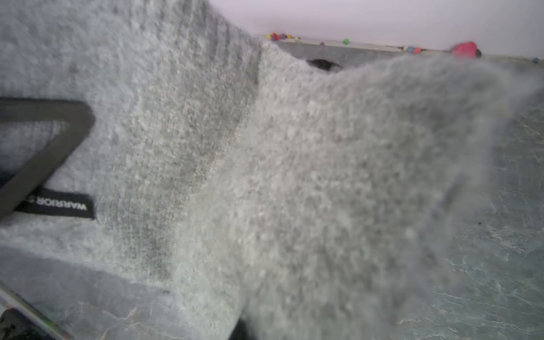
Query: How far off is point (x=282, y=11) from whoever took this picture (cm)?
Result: 42.7 centimetres
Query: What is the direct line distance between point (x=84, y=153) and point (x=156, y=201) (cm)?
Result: 4.6 centimetres
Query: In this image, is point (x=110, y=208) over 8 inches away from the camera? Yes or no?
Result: No
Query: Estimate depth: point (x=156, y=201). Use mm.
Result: 113 millimetres
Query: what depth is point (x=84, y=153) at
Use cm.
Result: 10.7 centimetres
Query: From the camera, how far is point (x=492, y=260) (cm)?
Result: 27.6 centimetres
